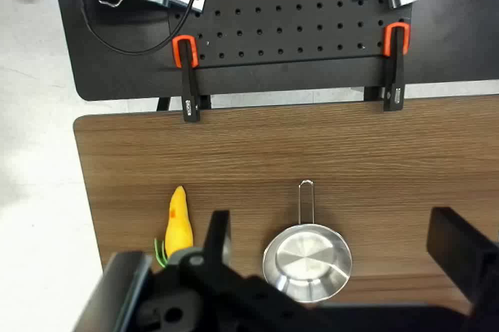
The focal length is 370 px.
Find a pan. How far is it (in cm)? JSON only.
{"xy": [307, 262], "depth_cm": 57.7}
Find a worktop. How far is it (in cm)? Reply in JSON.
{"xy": [298, 140], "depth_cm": 52.2}
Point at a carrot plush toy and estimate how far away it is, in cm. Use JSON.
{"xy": [179, 221], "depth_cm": 52.9}
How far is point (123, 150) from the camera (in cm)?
53.1
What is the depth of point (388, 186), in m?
0.55
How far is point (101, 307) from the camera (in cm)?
9.4
